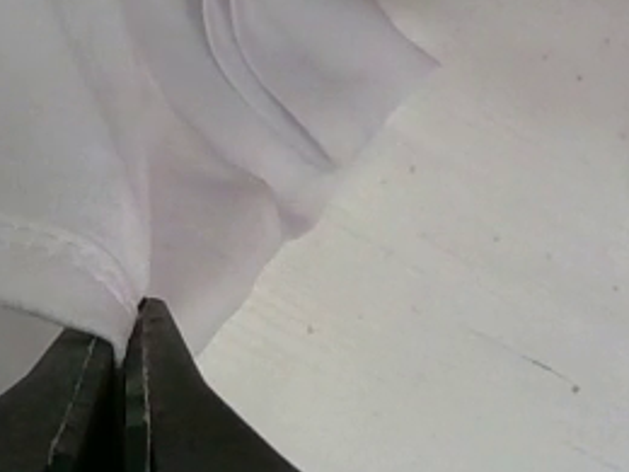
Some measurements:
Query: Distance of pixel 366,376 from the lens in inches?
Result: 11.0 inches
Query: Give me the range from the camera to pixel 627,160. In inches, please.
Result: 12.8 inches
Query: How far is it from pixel 627,160 over to pixel 615,252 in inches?
Result: 1.2 inches
Query: Give me the range from the camera to pixel 572,361. In inches, please.
Result: 12.2 inches
Query: From where this photo was taken, how far away is pixel 591,49 in inches?
Result: 12.8 inches
Query: In three-dimensional space, how far apart are pixel 366,376 and pixel 591,49 in inches?
Result: 5.3 inches
